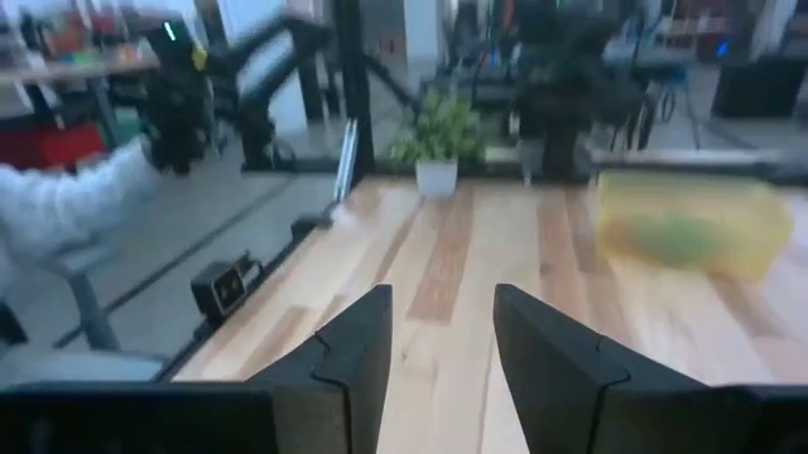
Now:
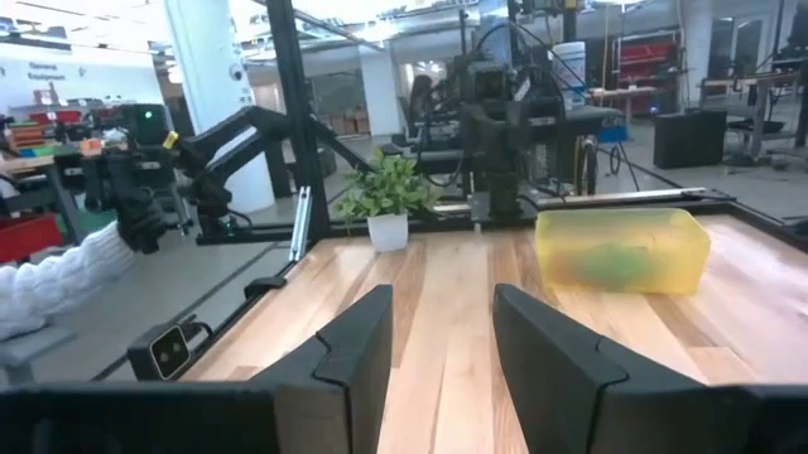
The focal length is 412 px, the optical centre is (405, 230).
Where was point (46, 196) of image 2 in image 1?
[87, 104]
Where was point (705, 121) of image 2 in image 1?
[780, 73]
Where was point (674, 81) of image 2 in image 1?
[753, 16]
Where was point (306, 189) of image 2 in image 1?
[352, 125]
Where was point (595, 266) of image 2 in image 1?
[657, 240]
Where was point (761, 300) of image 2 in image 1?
out of view
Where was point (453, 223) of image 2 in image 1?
[502, 173]
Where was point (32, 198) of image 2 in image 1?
[74, 106]
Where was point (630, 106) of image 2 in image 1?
[696, 45]
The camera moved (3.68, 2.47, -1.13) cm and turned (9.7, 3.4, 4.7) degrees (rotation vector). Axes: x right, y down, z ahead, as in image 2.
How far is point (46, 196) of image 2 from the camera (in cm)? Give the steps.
Match in image 1: (87, 104)
Lens distortion: small
Without the rotation = (87, 104) rotated by (-9.7, -3.4, -4.7) degrees = (51, 200)
Disparity in x = 51 - 46 = 5 px, too small to triangulate
Depth by eye ≈ 228.7 cm
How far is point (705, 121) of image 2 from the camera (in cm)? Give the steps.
Match in image 1: (780, 73)
Lens distortion: small
Without the rotation = (780, 73) rotated by (-9.7, -3.4, -4.7) degrees = (710, 128)
Disparity in y = 128 - 121 = 7 px, too small to triangulate
Depth by eye ≈ 381.1 cm
